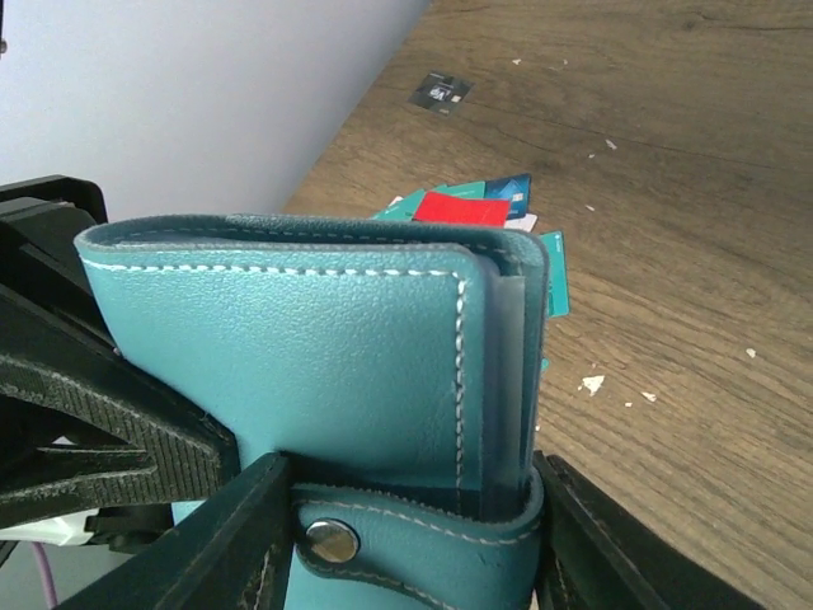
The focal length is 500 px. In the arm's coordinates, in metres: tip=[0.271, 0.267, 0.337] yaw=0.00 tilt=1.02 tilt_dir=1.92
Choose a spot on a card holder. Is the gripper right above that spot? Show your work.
Card holder: at (280, 356)
Going straight down, the gripper lands at: (412, 483)
Error right in the image ≈ -0.007 m
Error up in the image ≈ 0.016 m
Image right, in the arm's axes = (cos(yaw), sin(yaw)) = (cos(0.00), sin(0.00)) = (1.000, 0.000)
Image up, in the arm's axes = (-sin(yaw), cos(yaw)) = (0.000, 1.000)
Move = error right × image right + error up × image up = -0.007 × (1.000, 0.000) + 0.016 × (0.000, 1.000) = (-0.007, 0.016) m
Goal = tip + move = (0.271, 0.267) + (-0.007, 0.016) = (0.264, 0.283) m
Length of the move = √((-0.007)² + 0.016²) = 0.017 m
Lined up (within 0.02 m)? 0.017 < 0.02, so yes
